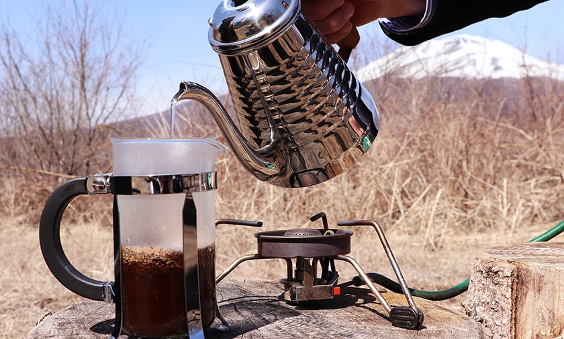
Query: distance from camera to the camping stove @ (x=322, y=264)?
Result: 0.928 m
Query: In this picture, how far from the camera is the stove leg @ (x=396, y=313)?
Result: 0.826 m
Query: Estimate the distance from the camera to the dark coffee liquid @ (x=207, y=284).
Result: 0.779 m
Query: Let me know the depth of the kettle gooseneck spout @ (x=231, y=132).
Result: 0.813 m
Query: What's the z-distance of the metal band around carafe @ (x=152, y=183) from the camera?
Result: 0.738 m
